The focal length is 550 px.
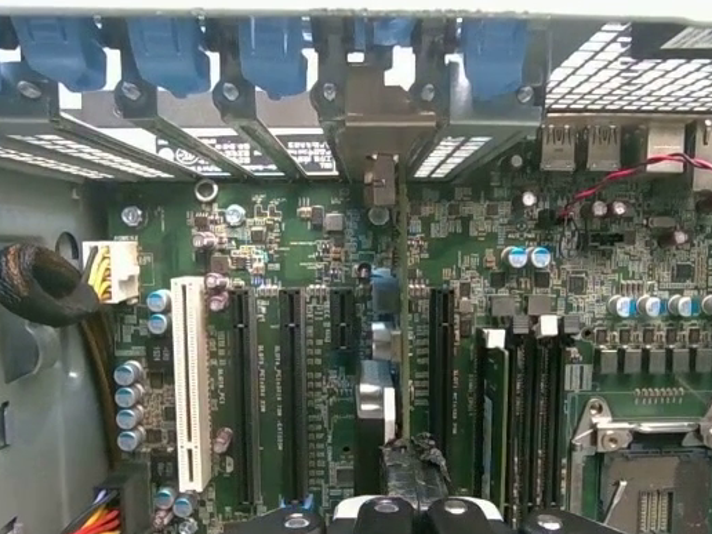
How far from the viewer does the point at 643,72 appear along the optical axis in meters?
0.143

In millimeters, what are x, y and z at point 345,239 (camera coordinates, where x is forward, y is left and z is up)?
(224, 4, 11)

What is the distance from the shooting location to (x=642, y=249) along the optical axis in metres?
0.221

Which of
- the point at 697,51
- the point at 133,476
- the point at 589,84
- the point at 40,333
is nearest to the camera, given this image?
the point at 697,51

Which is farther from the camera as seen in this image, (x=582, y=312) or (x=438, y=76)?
(x=582, y=312)

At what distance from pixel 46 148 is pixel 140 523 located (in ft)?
0.489

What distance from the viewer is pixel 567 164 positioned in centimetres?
20.5

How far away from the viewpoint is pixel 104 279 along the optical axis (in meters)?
0.199

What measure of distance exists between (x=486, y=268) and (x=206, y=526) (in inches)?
6.35

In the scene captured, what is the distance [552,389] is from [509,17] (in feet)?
0.591

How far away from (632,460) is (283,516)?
0.184 meters

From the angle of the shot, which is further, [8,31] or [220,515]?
[220,515]

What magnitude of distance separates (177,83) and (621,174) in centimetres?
14.7

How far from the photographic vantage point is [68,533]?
18.7 cm

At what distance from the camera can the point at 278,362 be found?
0.738 ft

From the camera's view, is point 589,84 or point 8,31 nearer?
point 8,31

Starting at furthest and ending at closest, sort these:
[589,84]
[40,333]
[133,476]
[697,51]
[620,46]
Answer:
[133,476] > [40,333] > [589,84] > [620,46] > [697,51]

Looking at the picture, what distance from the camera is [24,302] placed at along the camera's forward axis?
163 mm

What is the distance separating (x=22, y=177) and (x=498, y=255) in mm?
174

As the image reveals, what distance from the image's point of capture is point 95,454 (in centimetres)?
22.2

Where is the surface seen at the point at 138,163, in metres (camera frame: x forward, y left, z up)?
(0.179, 0.069, 0.033)

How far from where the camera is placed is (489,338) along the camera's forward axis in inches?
8.08

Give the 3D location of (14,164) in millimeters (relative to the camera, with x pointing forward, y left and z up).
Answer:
(170, 103, 31)
